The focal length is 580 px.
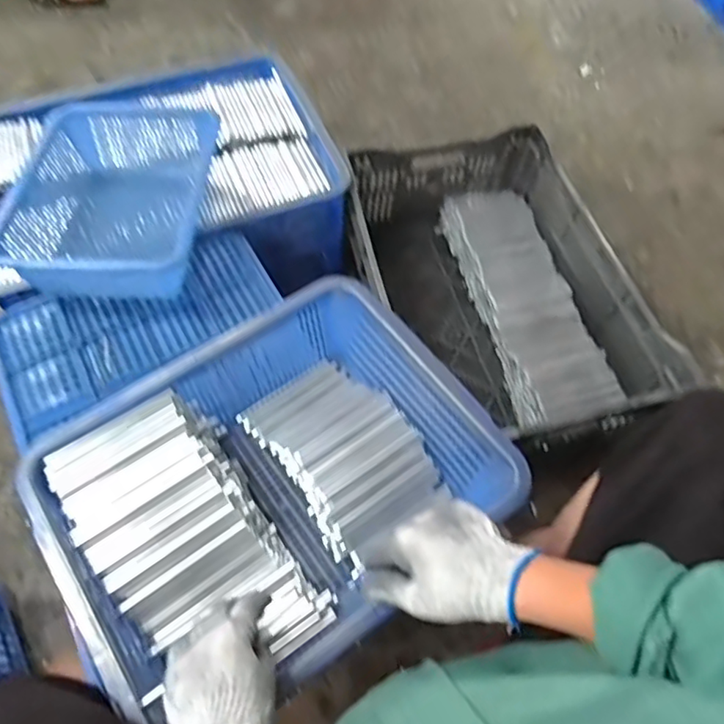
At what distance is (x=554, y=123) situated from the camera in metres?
1.527

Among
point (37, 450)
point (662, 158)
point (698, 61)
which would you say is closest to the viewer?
point (37, 450)

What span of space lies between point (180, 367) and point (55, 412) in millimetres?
235

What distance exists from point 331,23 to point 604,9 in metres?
0.843

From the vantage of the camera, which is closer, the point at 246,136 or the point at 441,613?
the point at 441,613

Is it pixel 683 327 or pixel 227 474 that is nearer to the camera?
pixel 227 474

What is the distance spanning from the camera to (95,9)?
1690 millimetres

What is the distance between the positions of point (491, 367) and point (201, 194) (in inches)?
24.04

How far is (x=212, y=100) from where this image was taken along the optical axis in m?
1.111

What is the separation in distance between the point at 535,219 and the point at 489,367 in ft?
1.050

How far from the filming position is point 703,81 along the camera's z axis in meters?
1.676

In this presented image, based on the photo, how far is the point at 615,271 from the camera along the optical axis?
97.7 centimetres

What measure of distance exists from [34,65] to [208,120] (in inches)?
38.87

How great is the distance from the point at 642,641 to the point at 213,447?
0.473 m

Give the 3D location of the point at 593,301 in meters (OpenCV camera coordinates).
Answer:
(0.421, -0.110, 1.071)

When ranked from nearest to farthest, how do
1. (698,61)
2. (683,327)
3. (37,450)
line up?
1. (37,450)
2. (683,327)
3. (698,61)

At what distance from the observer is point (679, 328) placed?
122.7cm

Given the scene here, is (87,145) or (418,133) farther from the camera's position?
(418,133)

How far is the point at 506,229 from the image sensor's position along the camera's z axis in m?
1.169

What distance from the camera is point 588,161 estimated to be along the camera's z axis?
1452mm

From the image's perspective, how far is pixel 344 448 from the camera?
713mm

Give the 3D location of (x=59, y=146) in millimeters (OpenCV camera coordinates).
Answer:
(-501, -357, 948)

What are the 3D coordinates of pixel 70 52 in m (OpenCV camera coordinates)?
(-0.798, -0.848, 1.566)
